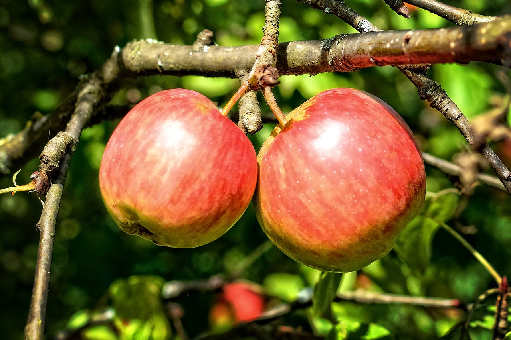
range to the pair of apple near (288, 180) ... 286 millimeters
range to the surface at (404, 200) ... 285 millimeters
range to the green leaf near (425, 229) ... 377 millimeters
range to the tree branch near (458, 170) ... 388 millimeters
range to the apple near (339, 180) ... 279 millimeters
